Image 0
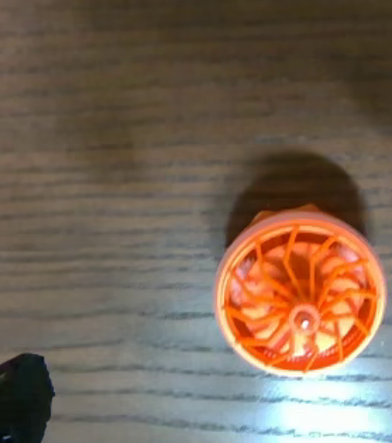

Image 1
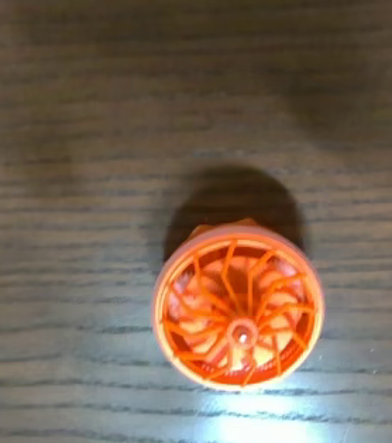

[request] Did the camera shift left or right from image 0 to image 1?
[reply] Right
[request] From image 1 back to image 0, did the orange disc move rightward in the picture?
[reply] Yes
